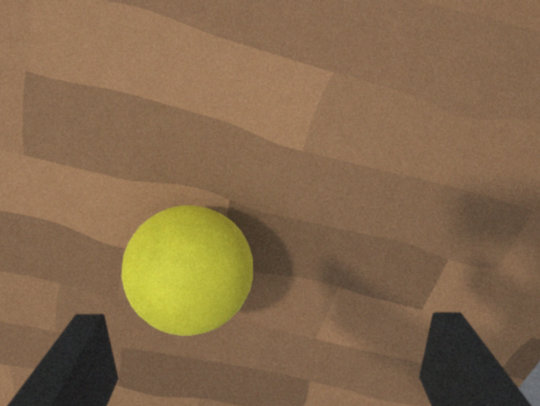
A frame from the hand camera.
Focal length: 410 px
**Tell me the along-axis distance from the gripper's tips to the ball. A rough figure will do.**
about 77 millimeters

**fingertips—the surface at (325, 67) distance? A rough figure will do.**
about 148 millimeters

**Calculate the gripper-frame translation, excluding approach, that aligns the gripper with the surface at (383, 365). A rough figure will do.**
82 millimeters right and 149 millimeters down

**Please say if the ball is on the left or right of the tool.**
left

